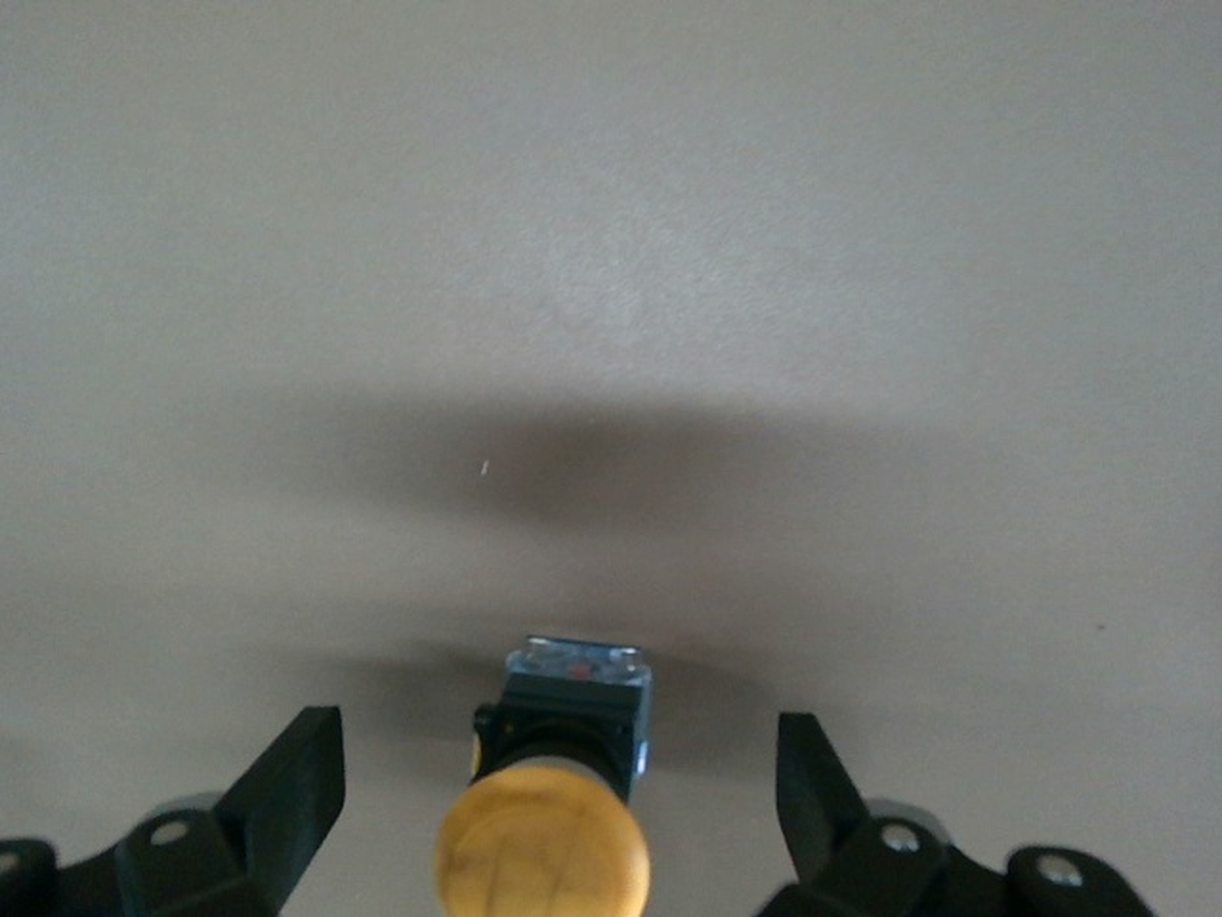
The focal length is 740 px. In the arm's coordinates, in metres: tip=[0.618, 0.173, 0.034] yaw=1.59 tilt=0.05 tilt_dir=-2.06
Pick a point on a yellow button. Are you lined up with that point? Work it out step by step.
Yellow button: at (548, 822)
Spot straight below the gripper: (567, 730)
Error right in the picture ≈ 0.000 m
Error up in the picture ≈ 0.001 m
Picture right, in the arm's axes = (cos(yaw), sin(yaw)) = (cos(1.59), sin(1.59)) = (-0.019, 1.000)
Picture up, in the arm's axes = (-sin(yaw), cos(yaw)) = (-1.000, -0.019)
Move = error right * picture right + error up * picture up = 0.000 * (-0.019, 1.000) + 0.001 * (-1.000, -0.019) = (-0.001, 0.000) m
New position = tip + move = (0.618, 0.173) + (-0.001, 0.000) = (0.617, 0.173) m
Length of the move = sqrt((-0.001)^2 + 0.000^2) = 0.001 m
Lined up (within 0.02 m)? 0.001 < 0.02, so yes
